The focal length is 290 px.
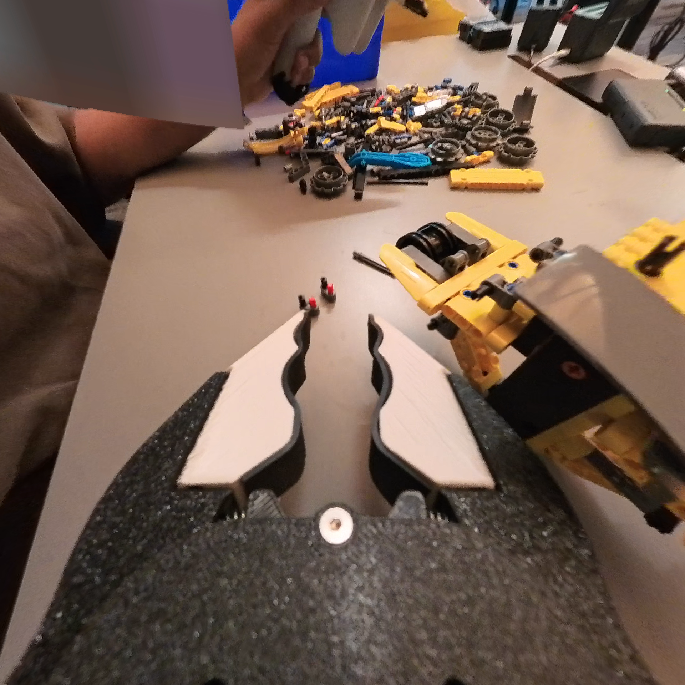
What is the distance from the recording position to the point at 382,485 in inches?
3.09

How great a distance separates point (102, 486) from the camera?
0.541 feet

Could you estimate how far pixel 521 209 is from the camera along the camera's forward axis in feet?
0.90

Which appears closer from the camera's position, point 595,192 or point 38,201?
point 38,201

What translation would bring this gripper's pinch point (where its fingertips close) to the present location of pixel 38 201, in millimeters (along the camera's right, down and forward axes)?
(-247, -101, 81)

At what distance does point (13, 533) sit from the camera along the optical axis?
0.16m

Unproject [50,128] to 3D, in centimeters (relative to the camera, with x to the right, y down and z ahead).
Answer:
(-30.8, -22.5, 30.3)

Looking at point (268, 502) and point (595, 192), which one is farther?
point (595, 192)

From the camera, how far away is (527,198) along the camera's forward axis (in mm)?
283

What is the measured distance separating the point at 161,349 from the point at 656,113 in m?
0.55

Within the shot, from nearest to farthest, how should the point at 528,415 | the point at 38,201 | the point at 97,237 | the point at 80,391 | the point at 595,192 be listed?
the point at 528,415, the point at 80,391, the point at 38,201, the point at 595,192, the point at 97,237

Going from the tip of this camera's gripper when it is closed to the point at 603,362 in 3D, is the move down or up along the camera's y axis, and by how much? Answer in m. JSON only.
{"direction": "down", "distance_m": 0.018}

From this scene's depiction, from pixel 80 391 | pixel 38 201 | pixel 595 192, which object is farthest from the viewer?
pixel 595 192

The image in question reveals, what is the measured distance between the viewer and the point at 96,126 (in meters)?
0.32

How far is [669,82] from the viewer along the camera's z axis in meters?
0.37

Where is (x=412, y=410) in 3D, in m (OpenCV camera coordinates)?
(0.020, 0.019, 0.081)

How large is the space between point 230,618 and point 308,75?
414 mm

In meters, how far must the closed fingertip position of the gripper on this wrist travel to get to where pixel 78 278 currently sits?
0.26

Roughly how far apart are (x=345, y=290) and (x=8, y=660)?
26.1 centimetres

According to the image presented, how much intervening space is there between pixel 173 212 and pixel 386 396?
0.32 m

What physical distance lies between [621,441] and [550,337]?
0.04 meters

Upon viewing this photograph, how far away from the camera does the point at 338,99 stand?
0.41 metres

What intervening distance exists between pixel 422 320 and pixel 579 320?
161 millimetres

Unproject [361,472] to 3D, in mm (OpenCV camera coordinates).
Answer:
(11, 73, 162)

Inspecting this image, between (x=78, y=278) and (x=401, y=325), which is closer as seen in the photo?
(x=401, y=325)

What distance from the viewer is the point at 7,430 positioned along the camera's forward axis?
168 millimetres

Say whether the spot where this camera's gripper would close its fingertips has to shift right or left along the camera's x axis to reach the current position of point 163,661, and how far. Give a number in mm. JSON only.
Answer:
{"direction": "left", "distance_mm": 24}
